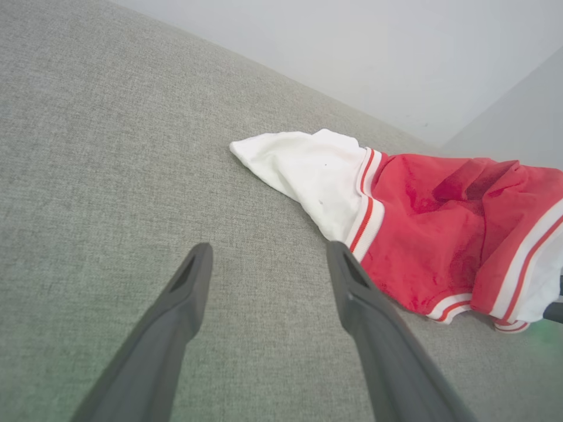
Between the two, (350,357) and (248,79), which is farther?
(248,79)

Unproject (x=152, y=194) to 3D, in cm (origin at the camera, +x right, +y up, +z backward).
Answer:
(-7.4, 1.0, -16.6)

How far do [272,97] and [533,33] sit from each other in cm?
60.5

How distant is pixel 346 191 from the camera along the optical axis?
0.219 metres

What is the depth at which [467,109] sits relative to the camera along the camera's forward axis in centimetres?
67.9

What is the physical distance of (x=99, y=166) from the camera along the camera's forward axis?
6.30 inches

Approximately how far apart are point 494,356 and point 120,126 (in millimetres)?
340

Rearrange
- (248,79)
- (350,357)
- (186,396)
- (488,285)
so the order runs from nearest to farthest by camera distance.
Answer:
(186,396), (350,357), (488,285), (248,79)

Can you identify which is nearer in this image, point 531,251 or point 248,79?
point 531,251

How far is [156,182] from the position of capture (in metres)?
0.171

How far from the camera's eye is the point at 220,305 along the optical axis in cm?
15.0

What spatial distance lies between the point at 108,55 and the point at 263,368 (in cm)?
24.5

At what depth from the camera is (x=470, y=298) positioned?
9.16 inches

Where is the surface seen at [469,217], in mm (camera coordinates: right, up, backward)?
(161, -5, -246)

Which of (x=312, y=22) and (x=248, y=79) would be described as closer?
(x=248, y=79)

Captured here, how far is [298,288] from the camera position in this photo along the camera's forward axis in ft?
0.582

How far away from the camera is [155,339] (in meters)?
0.067

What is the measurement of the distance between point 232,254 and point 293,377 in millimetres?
75

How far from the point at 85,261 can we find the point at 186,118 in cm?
12.5

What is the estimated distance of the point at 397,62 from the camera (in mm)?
567

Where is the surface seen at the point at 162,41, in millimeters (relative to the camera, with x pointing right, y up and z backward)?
(-110, 158, -268)

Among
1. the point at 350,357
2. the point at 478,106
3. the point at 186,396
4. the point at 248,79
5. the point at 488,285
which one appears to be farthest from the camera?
the point at 478,106

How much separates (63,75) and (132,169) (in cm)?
8.7
